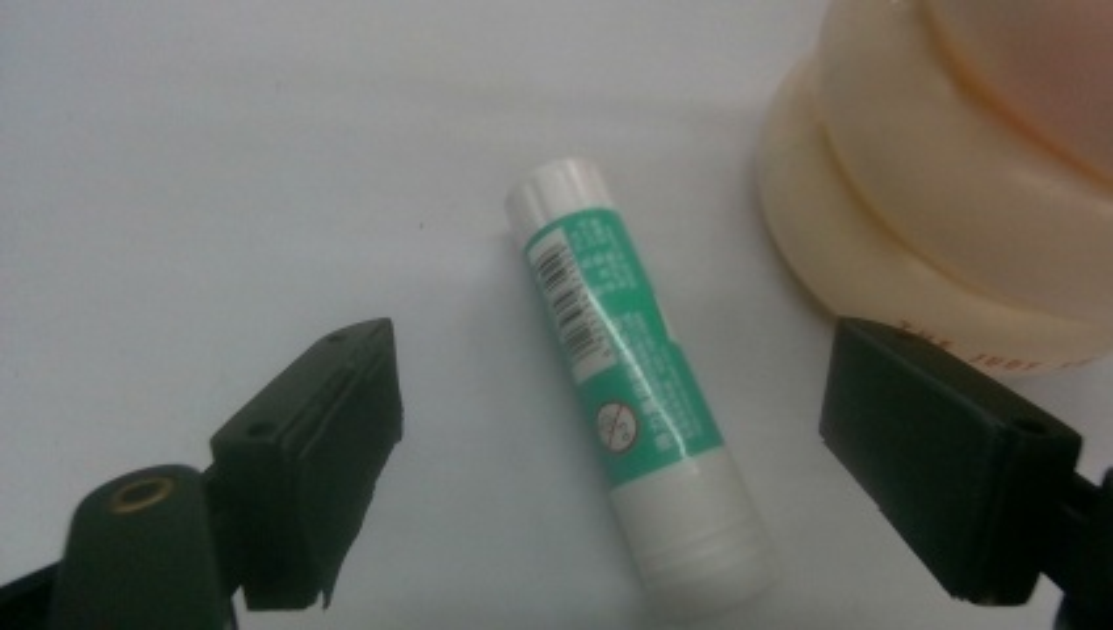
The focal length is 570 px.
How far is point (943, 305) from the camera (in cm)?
12.1
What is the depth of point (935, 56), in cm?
9.6
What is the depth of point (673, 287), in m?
0.150
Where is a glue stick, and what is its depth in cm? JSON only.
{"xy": [689, 521], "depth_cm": 10.9}
